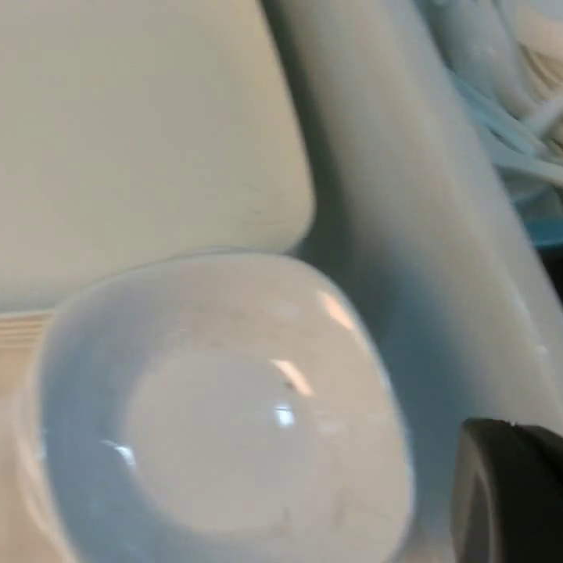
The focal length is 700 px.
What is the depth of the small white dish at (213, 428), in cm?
24.0
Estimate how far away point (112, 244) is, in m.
0.342
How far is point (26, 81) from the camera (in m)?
0.369
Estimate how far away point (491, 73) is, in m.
0.413
